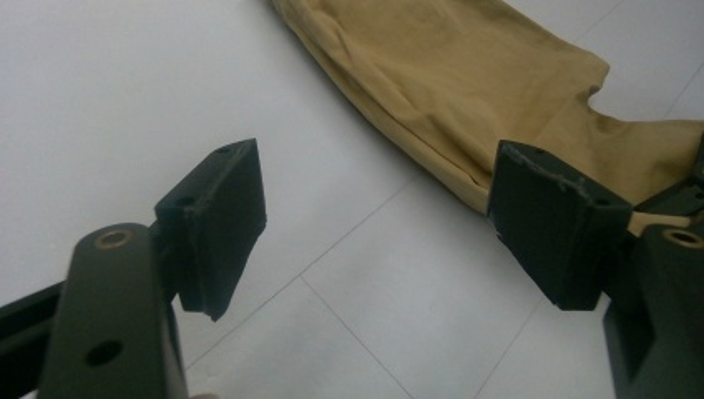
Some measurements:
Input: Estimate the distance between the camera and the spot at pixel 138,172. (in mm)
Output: 189 millimeters.
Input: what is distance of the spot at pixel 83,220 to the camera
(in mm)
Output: 171 millimeters.
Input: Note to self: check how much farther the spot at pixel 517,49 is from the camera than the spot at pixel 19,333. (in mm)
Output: 207 millimeters.
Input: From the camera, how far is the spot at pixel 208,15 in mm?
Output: 262 millimeters.
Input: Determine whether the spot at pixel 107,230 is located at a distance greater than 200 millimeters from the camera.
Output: No.
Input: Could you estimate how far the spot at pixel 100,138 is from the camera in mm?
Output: 196 millimeters.
